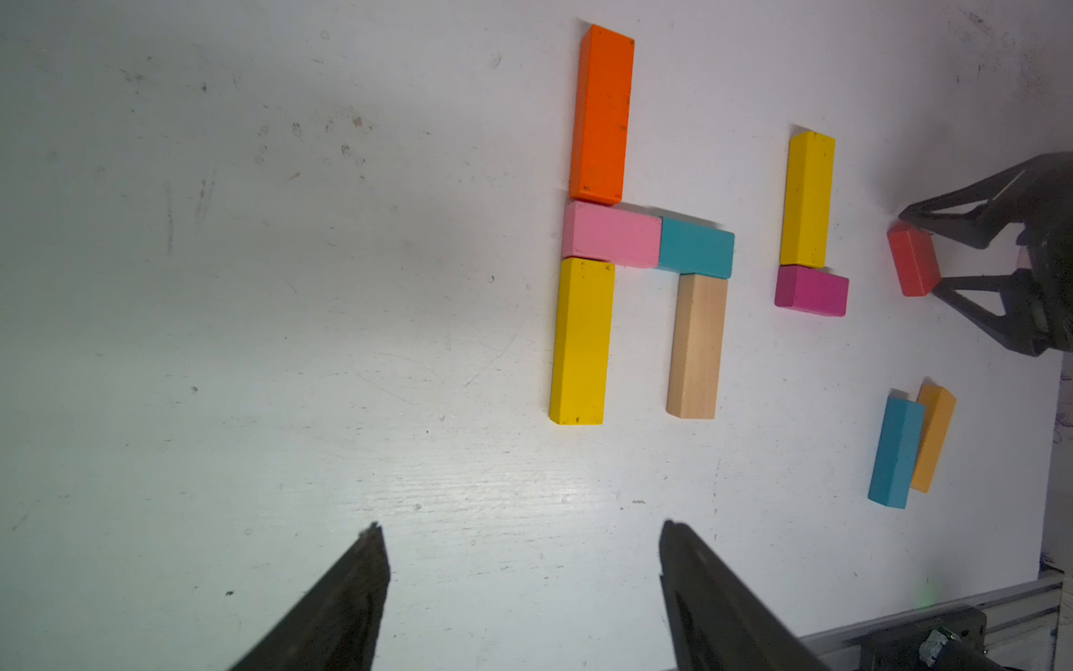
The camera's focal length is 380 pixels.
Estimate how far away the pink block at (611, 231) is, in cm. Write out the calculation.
Actual size ≈ 2.8 cm
Edge pixels: (608, 261), (615, 209)
Size in pixels = √((615 - 608)² + (261 - 209)²) = 52 px
Distance from the camera = focal length · actual size / size in pixels = 380 · 2.8 / 52 = 20.5 cm
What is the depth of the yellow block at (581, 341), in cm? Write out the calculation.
Actual size ≈ 3.2 cm
Edge pixels: (555, 340), (609, 344)
Size in pixels = √((609 - 555)² + (344 - 340)²) = 54 px
Distance from the camera = focal length · actual size / size in pixels = 380 · 3.2 / 54 = 22.5 cm
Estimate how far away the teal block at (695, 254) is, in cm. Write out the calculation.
Actual size ≈ 2.9 cm
Edge pixels: (693, 273), (699, 225)
Size in pixels = √((699 - 693)² + (273 - 225)²) = 48 px
Distance from the camera = focal length · actual size / size in pixels = 380 · 2.9 / 48 = 23.0 cm
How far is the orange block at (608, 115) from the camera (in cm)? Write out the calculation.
Actual size ≈ 3.1 cm
Edge pixels: (575, 113), (628, 117)
Size in pixels = √((628 - 575)² + (117 - 113)²) = 53 px
Distance from the camera = focal length · actual size / size in pixels = 380 · 3.1 / 53 = 22.2 cm
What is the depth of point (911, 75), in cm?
32.0
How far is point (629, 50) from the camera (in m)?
0.21
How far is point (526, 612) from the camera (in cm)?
22.8
